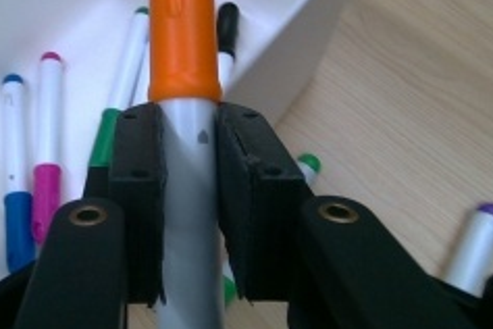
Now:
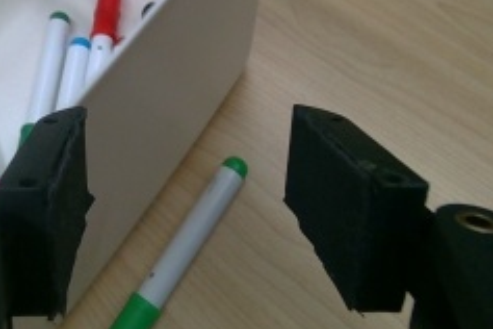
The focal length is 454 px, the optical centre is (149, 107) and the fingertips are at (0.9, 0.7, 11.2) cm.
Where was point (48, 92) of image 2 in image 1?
[130, 79]
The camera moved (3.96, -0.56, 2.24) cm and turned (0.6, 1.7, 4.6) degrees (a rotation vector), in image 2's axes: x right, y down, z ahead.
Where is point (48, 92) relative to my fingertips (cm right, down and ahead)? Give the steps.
Same point in image 1: (130, 79)
Lens distortion: small
Without the rotation = (130, 79) rotated by (-0.6, -1.7, -4.6) degrees = (115, 86)
Disparity in x = 115 − 48 = 67 px
Pixels from centre = 115 − 149 = -34 px
Depth = (focal length × move right − pixels from centre × move ahead) / disparity = (454 × 3.96 − (-34) × 2.24) / 67 = (1797.84 − (-76.16)) / 67 = 1874 / 67 = 28.0 cm
Right of the camera = (x − centre x) × depth / focal length = (48 − 149) × 28.0 / 454 = -6.2 cm
Down from the camera = (y − centre y) × depth / focal length = (92 − 107) × 28.0 / 454 = -0.9 cm
Offset = (right, down, depth) − fingertips = (-6.2, -0.9, 28.0) − (0.9, 0.7, 11.2) = (-7.1, -1.6, 16.8) cm
Between the fingers? no
